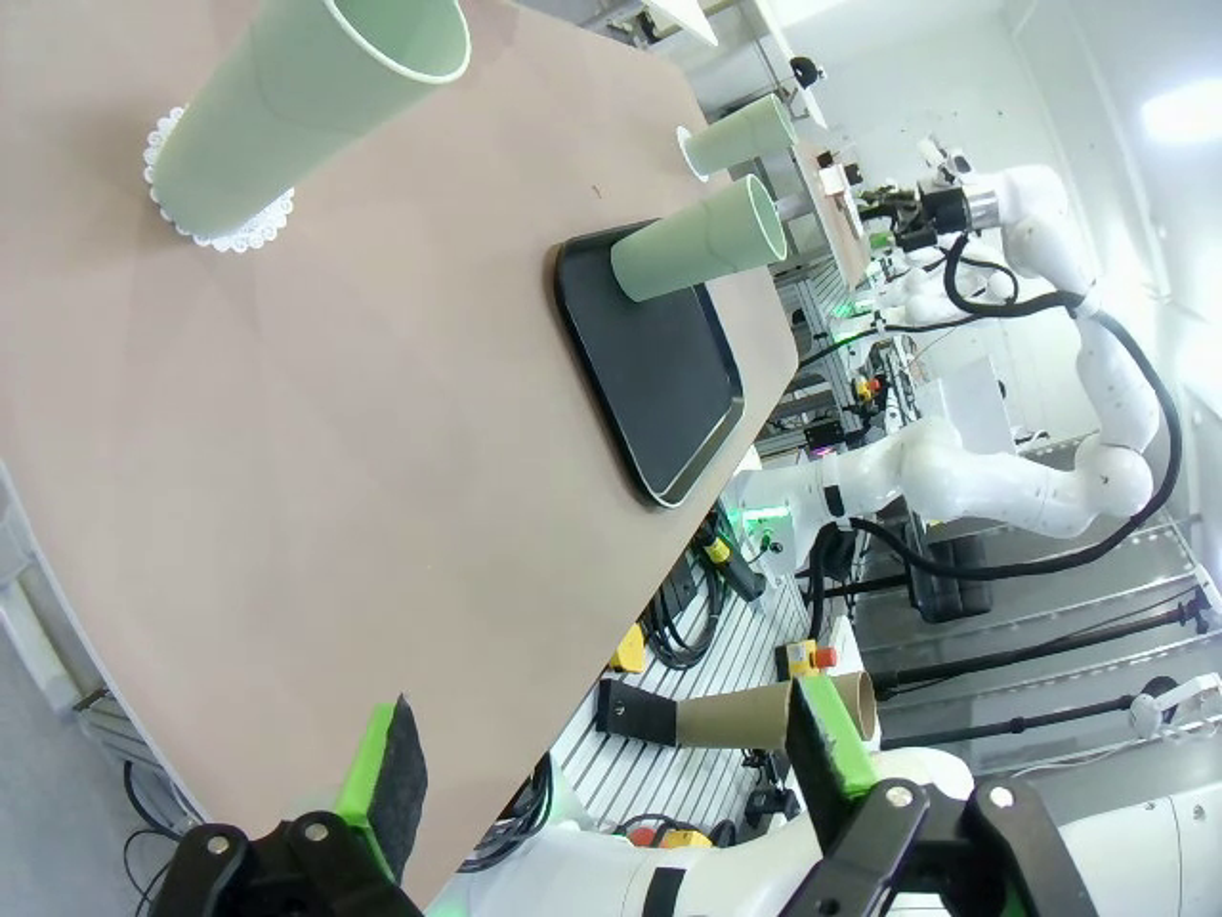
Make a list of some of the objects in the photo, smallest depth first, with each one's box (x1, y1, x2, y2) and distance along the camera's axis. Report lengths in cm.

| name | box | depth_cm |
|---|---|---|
| light green cup | [153, 0, 472, 239] | 21.2 |
| white lace coaster | [143, 107, 294, 254] | 33.4 |
| light green cup | [611, 176, 787, 302] | 57.5 |
| yellow emergency stop box | [659, 829, 712, 848] | 68.5 |
| black tray | [554, 224, 743, 506] | 70.8 |
| beige cup | [831, 672, 880, 741] | 73.6 |
| yellow emergency stop box | [609, 623, 645, 672] | 76.4 |
| beige cup | [676, 682, 792, 751] | 78.3 |
| light green cup | [678, 94, 796, 180] | 91.3 |

